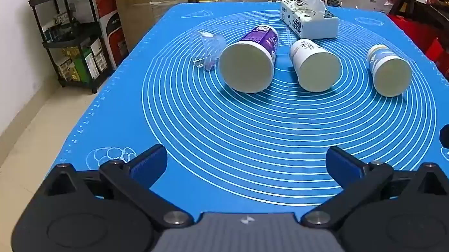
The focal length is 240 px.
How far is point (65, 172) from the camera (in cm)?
7.1
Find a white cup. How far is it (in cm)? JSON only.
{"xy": [314, 65], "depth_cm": 34.5}
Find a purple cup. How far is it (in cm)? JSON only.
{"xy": [251, 58], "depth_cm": 33.7}
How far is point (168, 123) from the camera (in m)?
0.322
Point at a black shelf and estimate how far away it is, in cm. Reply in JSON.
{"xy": [70, 34], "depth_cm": 93.2}
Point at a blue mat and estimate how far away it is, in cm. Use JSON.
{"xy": [248, 137], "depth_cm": 30.3}
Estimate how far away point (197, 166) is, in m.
0.267
